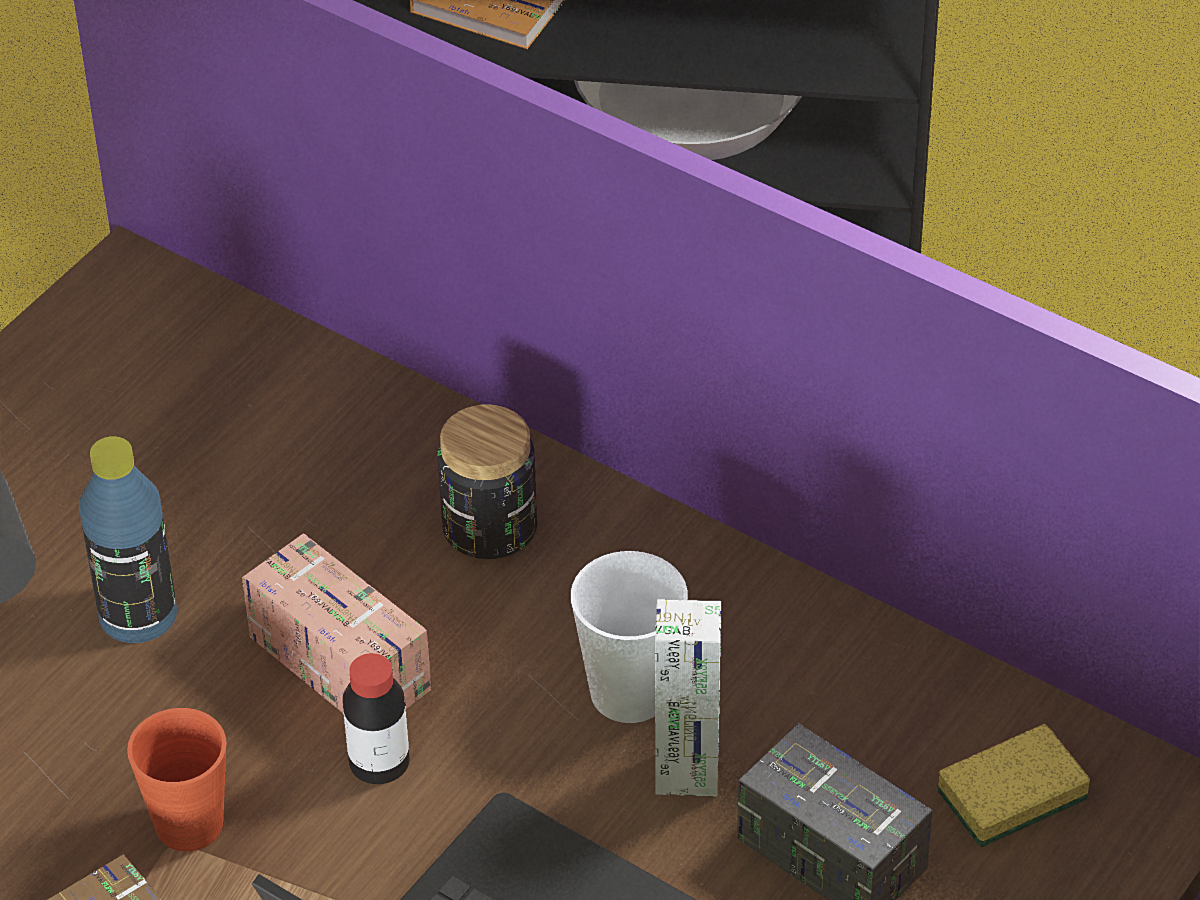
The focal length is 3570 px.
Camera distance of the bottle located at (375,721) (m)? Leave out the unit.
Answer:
2.50
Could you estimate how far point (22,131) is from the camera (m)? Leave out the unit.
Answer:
4.20
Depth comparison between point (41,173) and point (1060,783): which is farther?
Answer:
point (41,173)
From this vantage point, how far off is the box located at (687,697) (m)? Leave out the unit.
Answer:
2.46
